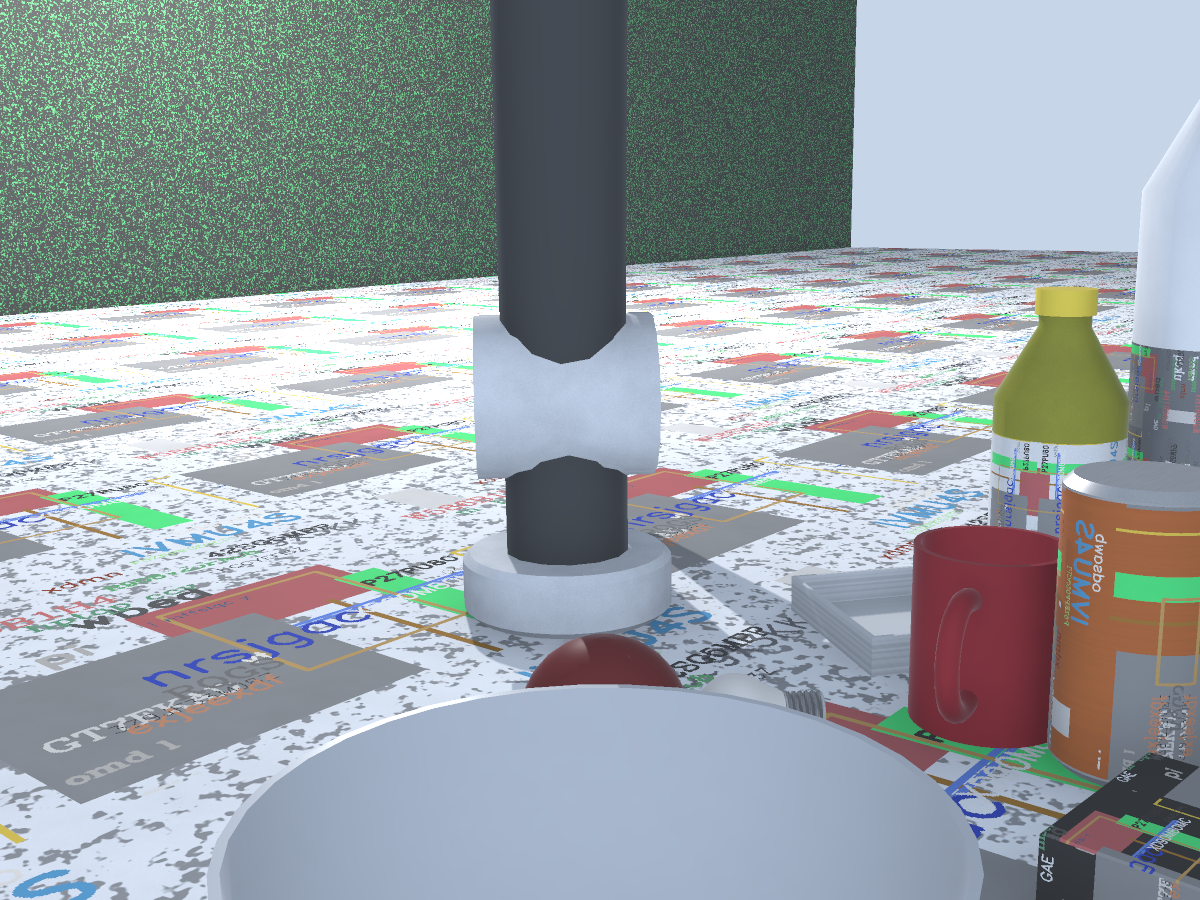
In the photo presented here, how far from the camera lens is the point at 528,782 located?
41.9 centimetres

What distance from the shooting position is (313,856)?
36.8 cm

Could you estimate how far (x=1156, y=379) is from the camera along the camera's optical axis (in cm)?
64.3

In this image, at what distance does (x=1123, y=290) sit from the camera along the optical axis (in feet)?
9.75

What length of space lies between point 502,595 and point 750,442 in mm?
574

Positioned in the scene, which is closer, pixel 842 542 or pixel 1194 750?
pixel 1194 750

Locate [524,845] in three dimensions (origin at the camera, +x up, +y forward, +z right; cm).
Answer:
(-12.8, 41.2, -2.4)

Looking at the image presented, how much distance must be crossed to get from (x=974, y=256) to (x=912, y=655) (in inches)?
167.91

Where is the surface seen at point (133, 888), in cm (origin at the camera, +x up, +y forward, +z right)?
(-15.2, 44.3, -16.2)

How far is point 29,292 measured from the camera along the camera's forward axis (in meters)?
2.75

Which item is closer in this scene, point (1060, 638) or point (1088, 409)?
point (1060, 638)

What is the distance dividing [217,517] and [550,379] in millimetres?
399

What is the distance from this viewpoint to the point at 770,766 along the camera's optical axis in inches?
15.95

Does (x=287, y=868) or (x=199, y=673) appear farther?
(x=199, y=673)

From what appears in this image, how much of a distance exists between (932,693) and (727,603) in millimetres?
199

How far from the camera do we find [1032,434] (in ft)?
2.09

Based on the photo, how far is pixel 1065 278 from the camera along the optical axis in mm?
3395
